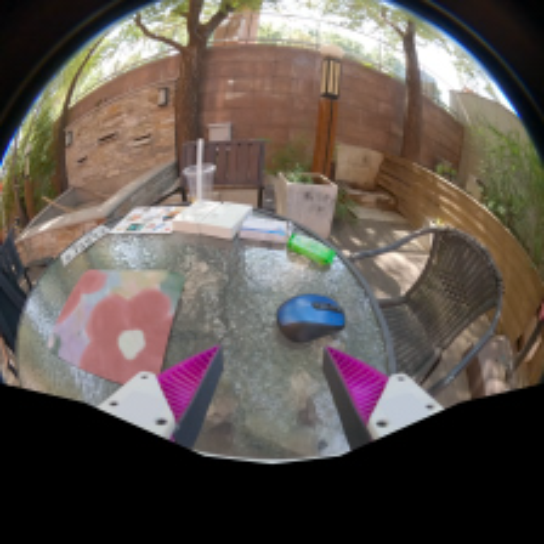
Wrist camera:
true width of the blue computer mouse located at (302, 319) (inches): 2.1
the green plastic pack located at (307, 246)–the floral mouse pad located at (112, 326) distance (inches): 14.1
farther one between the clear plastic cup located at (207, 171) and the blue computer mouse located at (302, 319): clear plastic cup
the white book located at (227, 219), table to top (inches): 1.1
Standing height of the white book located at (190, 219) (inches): 1.1
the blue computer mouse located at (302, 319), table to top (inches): 1.2
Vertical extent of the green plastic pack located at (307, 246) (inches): 0.8
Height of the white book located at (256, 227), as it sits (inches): 0.8
